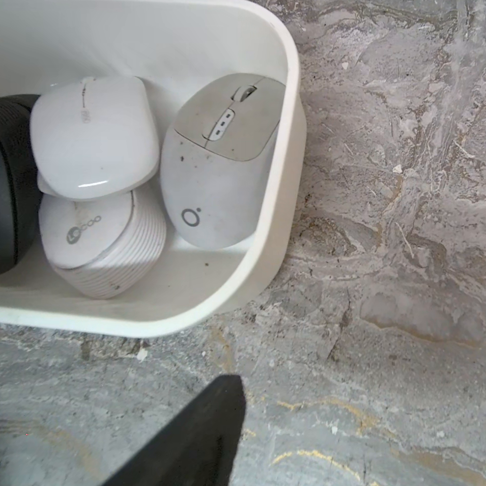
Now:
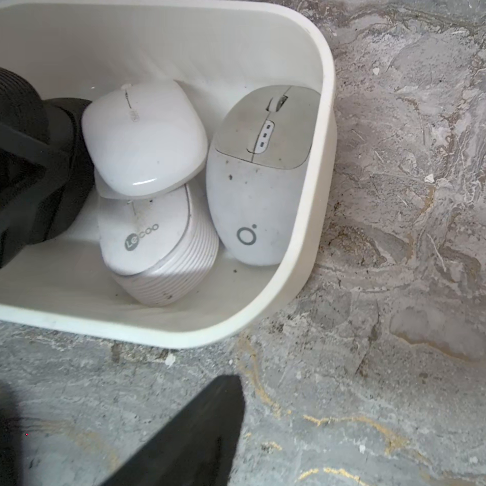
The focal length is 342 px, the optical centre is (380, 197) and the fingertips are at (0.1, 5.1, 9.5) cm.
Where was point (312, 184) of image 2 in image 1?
[278, 174]
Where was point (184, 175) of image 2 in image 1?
[137, 179]
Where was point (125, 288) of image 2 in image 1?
[69, 281]
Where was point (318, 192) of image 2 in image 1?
[284, 182]
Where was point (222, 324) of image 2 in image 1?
[187, 313]
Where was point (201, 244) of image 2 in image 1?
[147, 233]
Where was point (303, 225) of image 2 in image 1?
[268, 215]
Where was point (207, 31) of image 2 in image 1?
[170, 25]
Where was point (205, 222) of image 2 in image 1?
[153, 211]
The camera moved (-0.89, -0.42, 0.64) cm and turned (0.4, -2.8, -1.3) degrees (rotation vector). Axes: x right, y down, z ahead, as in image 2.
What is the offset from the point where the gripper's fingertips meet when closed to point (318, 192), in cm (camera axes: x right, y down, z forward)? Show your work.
Match in image 1: (284, 182)
Lens distortion: small
Without the rotation = (284, 182) rotated by (-0.4, 2.8, 1.3) degrees = (302, 183)
Parallax in x = 302 - 318 = -16 px
Pixels from centre = 302 - 380 = -78 px
Depth = (focal length * move right - pixels from centre * move ahead) / parallax = (342 * (-0.89) - (-78) * 0.64) / (-16) = (-304.38 - (-49.92)) / (-16) = -254.46 / (-16) = 15.9 cm
Right of the camera = (x - centre x) * depth / focal length = (318 - 380) * 15.9 / 342 = -2.9 cm
Down from the camera = (y - centre y) * depth / focal length = (192 - 197) * 15.9 / 342 = -0.2 cm
Offset = (right, down, depth) - fingertips = (-2.9, -0.2, 15.9) - (0.1, 5.1, 9.5) = (-3.0, -5.3, 6.4) cm
Between the fingers? no
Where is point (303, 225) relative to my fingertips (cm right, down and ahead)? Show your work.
Match in image 1: (268, 215)
Lens distortion: small
Without the rotation = (268, 215) rotated by (-0.4, 2.8, 1.3) degrees = (286, 215)
Parallax in x = 286 - 303 = -17 px
Pixels from centre = 286 - 380 = -94 px
Depth = (focal length * move right - pixels from centre * move ahead) / parallax = (342 * (-0.89) - (-94) * 0.64) / (-17) = (-304.38 - (-60.16)) / (-17) = -244.22 / (-17) = 14.4 cm
Right of the camera = (x - centre x) * depth / focal length = (303 - 380) * 14.4 / 342 = -3.2 cm
Down from the camera = (y - centre y) * depth / focal length = (225 - 197) * 14.4 / 342 = 1.2 cm
Offset = (right, down, depth) - fingertips = (-3.2, 1.2, 14.4) - (0.1, 5.1, 9.5) = (-3.3, -3.9, 4.9) cm
Between the fingers? no
